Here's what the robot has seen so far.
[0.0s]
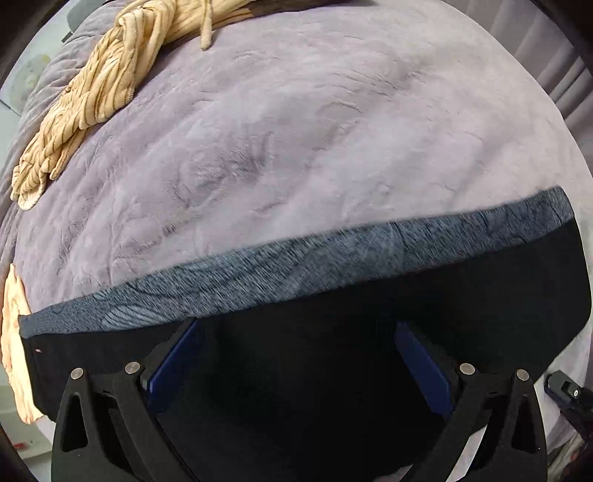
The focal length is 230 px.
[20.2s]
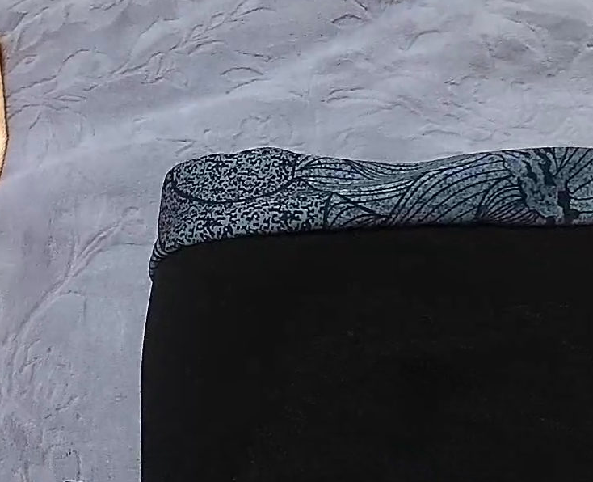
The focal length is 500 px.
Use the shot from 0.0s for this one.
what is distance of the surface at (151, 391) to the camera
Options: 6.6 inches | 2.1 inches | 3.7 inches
2.1 inches
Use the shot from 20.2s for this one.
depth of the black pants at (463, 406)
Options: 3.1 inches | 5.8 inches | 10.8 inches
5.8 inches
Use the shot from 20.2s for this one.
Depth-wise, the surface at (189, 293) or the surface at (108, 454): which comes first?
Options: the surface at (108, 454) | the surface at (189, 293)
the surface at (189, 293)
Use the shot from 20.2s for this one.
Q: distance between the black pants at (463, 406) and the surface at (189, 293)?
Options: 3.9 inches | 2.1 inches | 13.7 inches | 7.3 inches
3.9 inches
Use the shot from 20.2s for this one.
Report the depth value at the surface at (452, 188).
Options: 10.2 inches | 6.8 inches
6.8 inches
